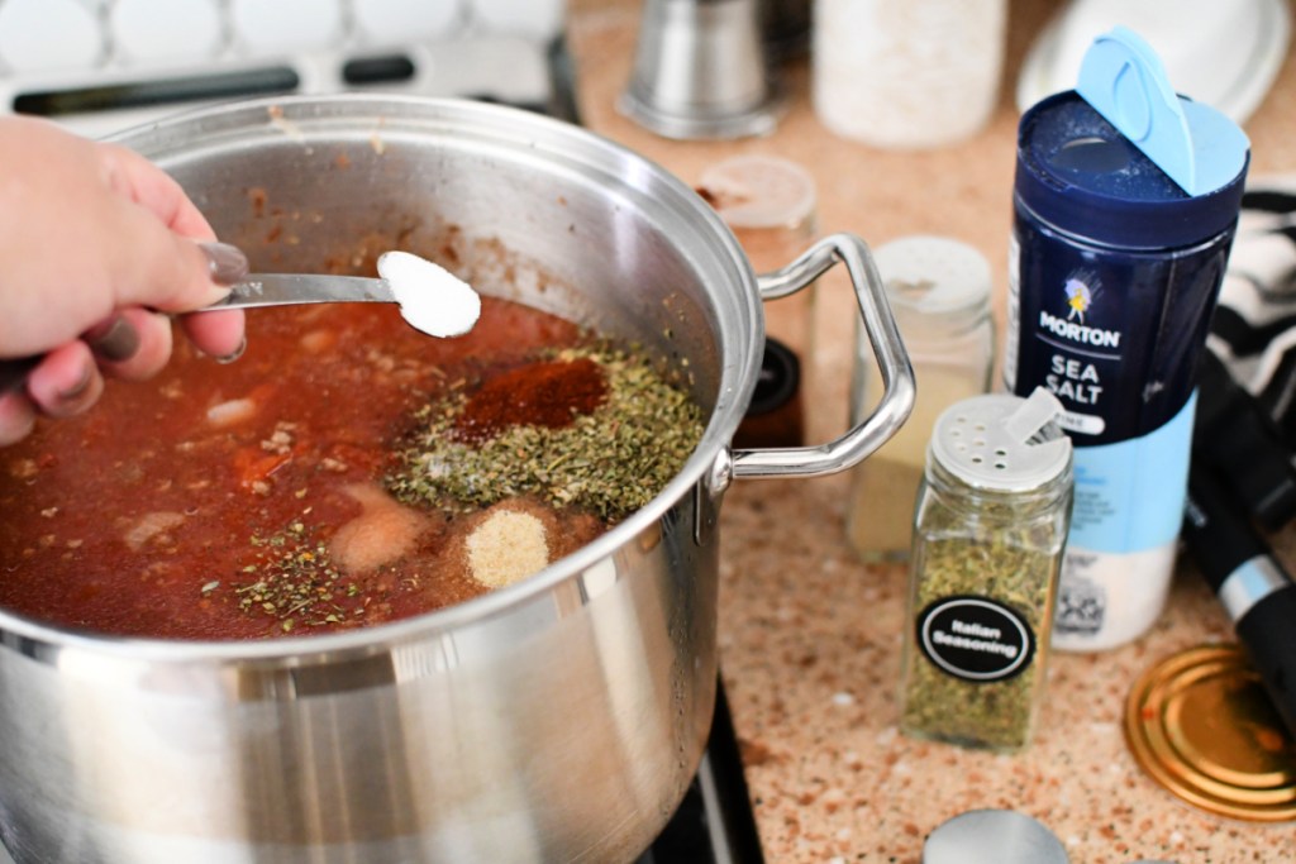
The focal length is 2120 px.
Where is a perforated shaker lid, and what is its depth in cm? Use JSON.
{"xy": [1003, 440], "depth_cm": 65.3}
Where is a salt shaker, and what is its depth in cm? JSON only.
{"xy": [1118, 313], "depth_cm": 64.4}
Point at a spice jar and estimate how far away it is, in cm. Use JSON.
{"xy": [985, 572], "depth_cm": 66.3}
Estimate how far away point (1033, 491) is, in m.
0.640
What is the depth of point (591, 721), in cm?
59.1
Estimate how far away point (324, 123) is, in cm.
74.0
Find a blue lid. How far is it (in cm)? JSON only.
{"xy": [1118, 166], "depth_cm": 63.6}
